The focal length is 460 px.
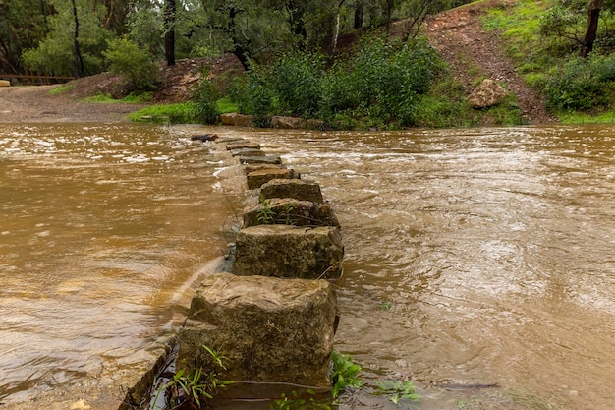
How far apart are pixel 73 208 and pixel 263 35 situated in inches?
672

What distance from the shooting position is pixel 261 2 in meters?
19.5

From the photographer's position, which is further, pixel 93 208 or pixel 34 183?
pixel 34 183

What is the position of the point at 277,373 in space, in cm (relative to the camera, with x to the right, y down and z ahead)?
(-13, 73, 201)

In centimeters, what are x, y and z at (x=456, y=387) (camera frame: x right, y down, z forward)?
(63, 78, 196)

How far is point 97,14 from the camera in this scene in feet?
111

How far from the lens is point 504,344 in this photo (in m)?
2.27

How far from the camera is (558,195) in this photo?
513cm

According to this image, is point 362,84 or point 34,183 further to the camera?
point 362,84

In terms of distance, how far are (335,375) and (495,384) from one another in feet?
2.25

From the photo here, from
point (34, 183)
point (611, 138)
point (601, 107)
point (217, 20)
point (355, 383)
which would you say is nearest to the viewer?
point (355, 383)

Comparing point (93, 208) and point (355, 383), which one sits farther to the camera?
point (93, 208)

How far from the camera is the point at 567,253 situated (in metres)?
3.43

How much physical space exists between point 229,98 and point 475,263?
59.8ft

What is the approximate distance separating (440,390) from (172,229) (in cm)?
275

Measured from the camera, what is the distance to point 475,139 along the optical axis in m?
10.8

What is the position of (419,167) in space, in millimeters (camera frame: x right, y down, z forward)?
(1716, -574, 7113)

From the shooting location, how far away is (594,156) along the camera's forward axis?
7.61 metres

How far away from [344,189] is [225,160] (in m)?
2.69

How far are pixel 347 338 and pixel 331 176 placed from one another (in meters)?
4.32

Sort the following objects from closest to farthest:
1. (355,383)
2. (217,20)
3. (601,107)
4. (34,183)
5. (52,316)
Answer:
(355,383), (52,316), (34,183), (601,107), (217,20)

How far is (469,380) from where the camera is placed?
2006mm

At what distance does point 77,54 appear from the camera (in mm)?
32312
